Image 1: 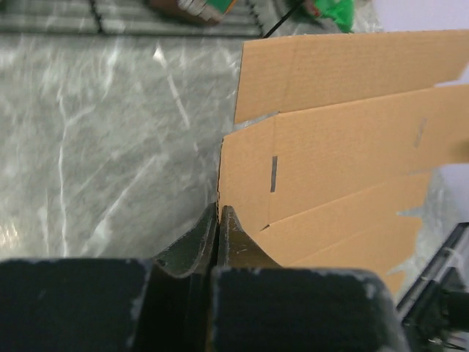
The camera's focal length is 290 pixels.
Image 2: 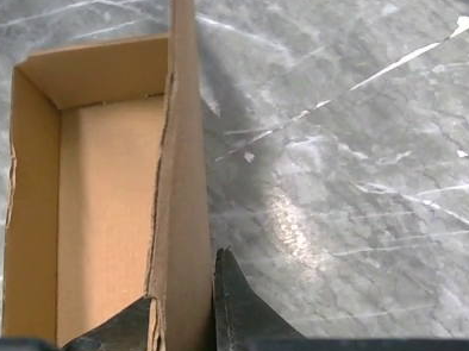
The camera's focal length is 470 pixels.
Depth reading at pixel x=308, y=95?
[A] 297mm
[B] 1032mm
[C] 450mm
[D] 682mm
A
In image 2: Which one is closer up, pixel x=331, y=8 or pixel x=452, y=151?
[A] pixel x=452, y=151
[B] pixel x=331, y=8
A
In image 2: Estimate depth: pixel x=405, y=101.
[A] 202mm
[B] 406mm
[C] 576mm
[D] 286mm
D
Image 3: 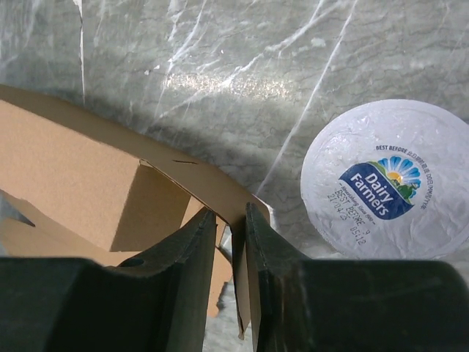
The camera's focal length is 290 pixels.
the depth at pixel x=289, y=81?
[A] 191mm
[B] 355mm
A
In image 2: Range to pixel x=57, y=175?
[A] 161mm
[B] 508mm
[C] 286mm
C
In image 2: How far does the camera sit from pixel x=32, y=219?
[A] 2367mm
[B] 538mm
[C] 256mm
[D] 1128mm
C
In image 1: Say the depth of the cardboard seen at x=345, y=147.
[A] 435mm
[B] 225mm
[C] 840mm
B
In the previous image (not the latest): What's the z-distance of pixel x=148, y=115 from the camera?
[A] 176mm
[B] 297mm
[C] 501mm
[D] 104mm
B
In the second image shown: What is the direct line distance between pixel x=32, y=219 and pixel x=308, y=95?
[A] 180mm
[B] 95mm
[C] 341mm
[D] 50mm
A
